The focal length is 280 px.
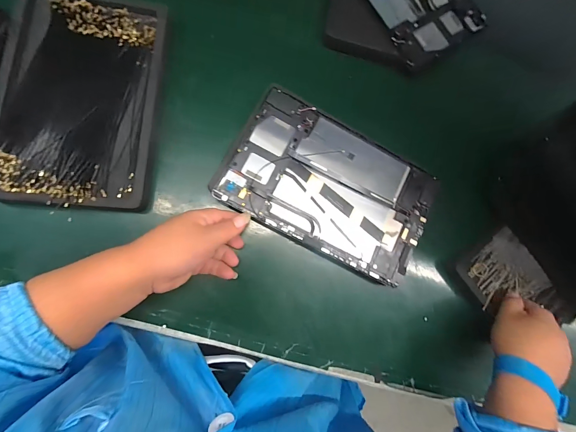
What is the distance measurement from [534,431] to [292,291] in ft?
0.802

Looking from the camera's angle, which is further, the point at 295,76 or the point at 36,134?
the point at 295,76

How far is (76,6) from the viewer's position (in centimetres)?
32.5

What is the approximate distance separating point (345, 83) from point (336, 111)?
0.158ft

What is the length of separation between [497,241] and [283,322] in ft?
0.970

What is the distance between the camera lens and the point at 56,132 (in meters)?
0.310

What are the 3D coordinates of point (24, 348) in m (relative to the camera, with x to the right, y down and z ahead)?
(-0.197, 0.099, 0.216)

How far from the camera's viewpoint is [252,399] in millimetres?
262

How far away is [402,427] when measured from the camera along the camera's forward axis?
1.816 feet

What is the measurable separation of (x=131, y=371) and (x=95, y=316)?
0.059m

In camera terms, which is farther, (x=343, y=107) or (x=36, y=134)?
(x=343, y=107)

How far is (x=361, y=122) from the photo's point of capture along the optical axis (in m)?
0.491

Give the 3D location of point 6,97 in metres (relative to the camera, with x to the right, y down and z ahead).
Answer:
(-0.300, -0.126, 0.304)

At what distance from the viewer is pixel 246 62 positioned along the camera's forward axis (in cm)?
52.1

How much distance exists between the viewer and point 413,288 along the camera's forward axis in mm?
360

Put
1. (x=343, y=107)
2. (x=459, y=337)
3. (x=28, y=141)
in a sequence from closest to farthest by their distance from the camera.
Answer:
(x=28, y=141) → (x=459, y=337) → (x=343, y=107)

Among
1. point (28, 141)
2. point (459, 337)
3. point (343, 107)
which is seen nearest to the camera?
point (28, 141)

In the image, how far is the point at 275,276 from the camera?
33.8 cm

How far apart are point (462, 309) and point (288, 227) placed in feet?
0.803

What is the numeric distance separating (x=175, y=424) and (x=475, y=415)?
0.876 feet

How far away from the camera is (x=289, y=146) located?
0.330 meters

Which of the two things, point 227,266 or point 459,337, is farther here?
point 459,337

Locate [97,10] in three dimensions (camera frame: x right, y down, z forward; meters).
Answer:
(-0.221, -0.239, 0.328)
